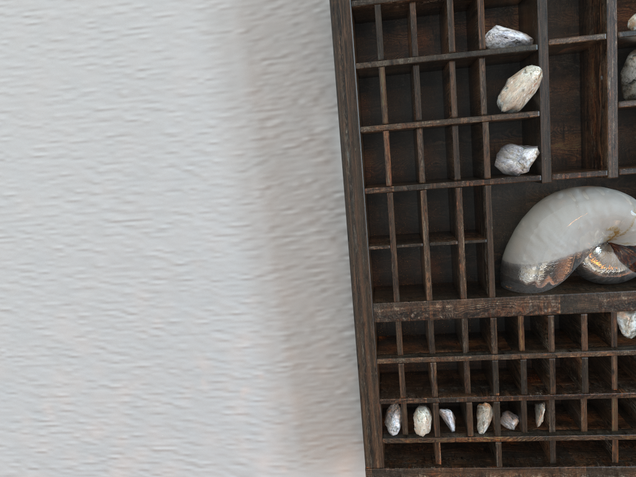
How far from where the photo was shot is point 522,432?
1.33 ft

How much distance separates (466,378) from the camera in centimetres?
40

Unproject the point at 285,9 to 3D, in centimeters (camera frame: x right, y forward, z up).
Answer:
(-3, 45, 18)

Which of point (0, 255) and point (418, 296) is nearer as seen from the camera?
point (418, 296)

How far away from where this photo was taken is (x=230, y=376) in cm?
49

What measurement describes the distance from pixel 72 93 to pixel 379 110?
0.88 ft

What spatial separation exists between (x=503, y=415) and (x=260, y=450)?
213mm

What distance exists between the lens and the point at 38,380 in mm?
511

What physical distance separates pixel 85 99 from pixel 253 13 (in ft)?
0.54

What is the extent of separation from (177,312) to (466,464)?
268 mm

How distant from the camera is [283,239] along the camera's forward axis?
47 centimetres

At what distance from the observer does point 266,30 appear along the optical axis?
0.45 metres

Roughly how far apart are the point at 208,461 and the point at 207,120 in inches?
12.0

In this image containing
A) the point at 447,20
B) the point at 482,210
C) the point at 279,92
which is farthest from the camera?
the point at 279,92

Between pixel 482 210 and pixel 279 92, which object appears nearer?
pixel 482 210

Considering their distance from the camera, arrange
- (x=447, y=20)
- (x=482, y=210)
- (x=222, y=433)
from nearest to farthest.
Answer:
(x=447, y=20)
(x=482, y=210)
(x=222, y=433)

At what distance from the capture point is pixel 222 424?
19.4 inches

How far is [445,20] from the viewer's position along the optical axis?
38cm

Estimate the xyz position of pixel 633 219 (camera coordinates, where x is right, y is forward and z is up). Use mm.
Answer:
(214, 373, 10)

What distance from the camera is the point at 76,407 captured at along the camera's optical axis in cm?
51

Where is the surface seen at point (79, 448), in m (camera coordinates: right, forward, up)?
(-0.22, 0.51, -0.20)

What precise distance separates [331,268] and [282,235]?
50 mm

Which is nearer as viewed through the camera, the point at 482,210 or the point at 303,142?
the point at 482,210
